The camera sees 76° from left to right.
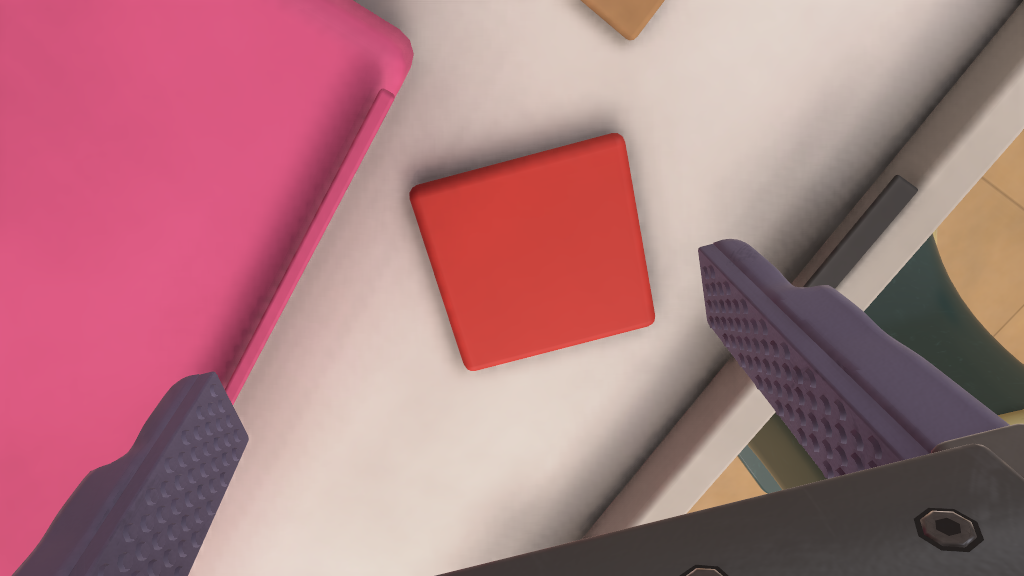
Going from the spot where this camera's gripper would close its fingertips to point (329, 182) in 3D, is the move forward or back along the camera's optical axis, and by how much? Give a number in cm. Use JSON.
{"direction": "forward", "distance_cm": 2.2}

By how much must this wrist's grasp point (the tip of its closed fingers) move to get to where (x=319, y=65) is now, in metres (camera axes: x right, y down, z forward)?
(-0.036, -0.067, 0.009)

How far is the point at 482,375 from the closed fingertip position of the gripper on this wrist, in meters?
0.110

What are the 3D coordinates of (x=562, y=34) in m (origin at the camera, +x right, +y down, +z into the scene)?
(0.016, -0.080, 0.210)

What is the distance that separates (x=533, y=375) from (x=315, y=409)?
87mm

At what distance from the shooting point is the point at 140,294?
18.1 cm

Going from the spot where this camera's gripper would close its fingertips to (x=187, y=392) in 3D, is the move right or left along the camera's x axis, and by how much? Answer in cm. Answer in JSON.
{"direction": "left", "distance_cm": 5.9}

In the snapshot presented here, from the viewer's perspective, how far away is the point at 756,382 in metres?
0.126

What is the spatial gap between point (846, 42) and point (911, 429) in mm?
178

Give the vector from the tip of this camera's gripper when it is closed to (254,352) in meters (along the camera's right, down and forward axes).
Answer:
(-0.060, 0.005, 0.031)

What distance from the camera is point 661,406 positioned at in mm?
273

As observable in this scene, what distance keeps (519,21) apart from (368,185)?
73mm

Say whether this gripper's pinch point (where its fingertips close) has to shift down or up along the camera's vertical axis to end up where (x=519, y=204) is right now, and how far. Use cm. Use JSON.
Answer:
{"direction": "up", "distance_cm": 4.1}

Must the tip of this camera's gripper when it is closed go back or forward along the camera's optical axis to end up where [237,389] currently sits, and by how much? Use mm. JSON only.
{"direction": "forward", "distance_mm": 35}

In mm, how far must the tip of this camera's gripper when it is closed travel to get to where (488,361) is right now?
97

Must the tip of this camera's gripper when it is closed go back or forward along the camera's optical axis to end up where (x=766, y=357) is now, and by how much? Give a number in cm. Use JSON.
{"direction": "back", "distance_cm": 3.3}

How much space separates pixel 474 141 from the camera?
0.222 metres

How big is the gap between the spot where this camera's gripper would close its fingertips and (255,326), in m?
0.073

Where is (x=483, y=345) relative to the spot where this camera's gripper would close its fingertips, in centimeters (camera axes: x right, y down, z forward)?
(0.0, 0.8, 9.3)

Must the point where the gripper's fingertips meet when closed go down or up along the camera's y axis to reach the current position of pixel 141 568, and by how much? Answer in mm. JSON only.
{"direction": "down", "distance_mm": 33}
